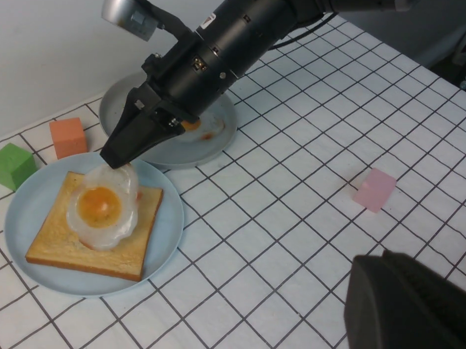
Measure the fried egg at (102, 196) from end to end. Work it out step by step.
Real size: about 8.7 cm
Endpoints: (102, 165), (102, 250)
Size in the image = 250 - 165 = 85 px
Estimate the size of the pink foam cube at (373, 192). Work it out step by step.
Real size: about 4.9 cm
Endpoints: (365, 206), (386, 174)
Size in the image = sqrt((386 - 365)^2 + (206 - 174)^2) = 38 px
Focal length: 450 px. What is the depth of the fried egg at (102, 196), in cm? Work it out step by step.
Depth = focal length * real size / size in the image = 450 * 8.7 / 85 = 46.1 cm
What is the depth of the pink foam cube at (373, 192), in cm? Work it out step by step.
Depth = focal length * real size / size in the image = 450 * 4.9 / 38 = 58.0 cm
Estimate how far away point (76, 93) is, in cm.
61.4
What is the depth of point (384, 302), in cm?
9.1
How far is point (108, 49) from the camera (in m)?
0.60
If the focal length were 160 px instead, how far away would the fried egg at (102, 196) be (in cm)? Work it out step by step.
Depth = focal length * real size / size in the image = 160 * 8.7 / 85 = 16.4 cm
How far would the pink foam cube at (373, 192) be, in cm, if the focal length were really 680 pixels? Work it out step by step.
Depth = focal length * real size / size in the image = 680 * 4.9 / 38 = 87.7 cm
